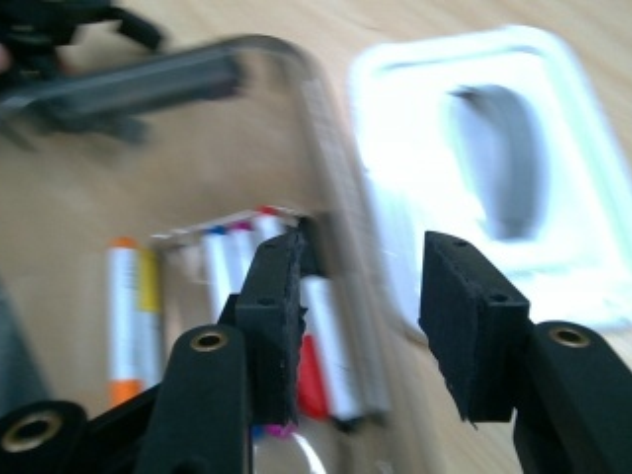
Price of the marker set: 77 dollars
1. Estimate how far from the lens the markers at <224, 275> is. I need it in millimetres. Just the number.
267
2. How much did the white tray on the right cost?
I can't tell from the photo.
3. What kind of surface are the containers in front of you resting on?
They are resting on a light, wood-toned surface.
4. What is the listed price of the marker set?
The marker set is listed at 77 dollars.
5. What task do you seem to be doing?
I seem to be picking or sorting markers from a clear container, though the photo alone doesn't make it certain.
